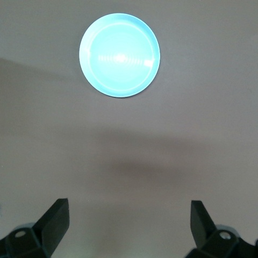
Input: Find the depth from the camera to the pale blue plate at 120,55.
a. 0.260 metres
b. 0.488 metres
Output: b. 0.488 metres
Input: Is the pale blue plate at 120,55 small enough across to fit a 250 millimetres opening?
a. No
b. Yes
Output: b. Yes
